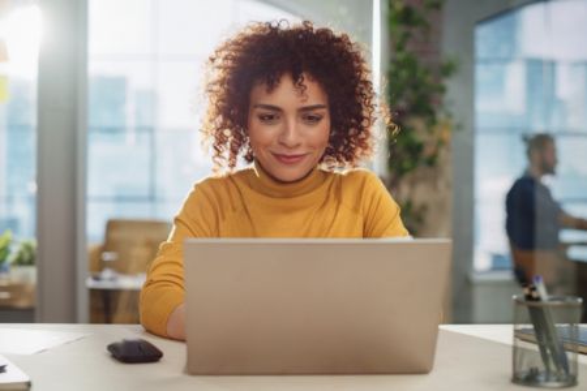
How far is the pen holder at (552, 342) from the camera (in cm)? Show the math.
Edge pixels: (550, 296), (550, 387)
Real span across the line of sight: about 14.4 cm
Span in pixels = 387 - 296 = 91 px
Focal length: about 1000 px
Depth = focal length * real span / span in pixels = 1000 * 14.4 / 91 = 158.2 cm
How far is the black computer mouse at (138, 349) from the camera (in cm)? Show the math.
Edge pixels: (108, 351), (161, 351)
Real span across the line of sight: about 9.4 cm
Span in pixels = 161 - 108 = 53 px
Depth = focal length * real span / span in pixels = 1000 * 9.4 / 53 = 177.4 cm
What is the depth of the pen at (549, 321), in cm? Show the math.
Edge pixels: (534, 276), (564, 374)
Real span across the line of sight: about 16.0 cm
Span in pixels = sqrt((564 - 534)^2 + (374 - 276)^2) = 102 px
Depth = focal length * real span / span in pixels = 1000 * 16.0 / 102 = 156.9 cm
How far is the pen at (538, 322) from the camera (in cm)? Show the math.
Edge pixels: (527, 286), (549, 369)
Real span across the line of sight: about 13.5 cm
Span in pixels = sqrt((549 - 527)^2 + (369 - 286)^2) = 86 px
Depth = focal length * real span / span in pixels = 1000 * 13.5 / 86 = 157.0 cm
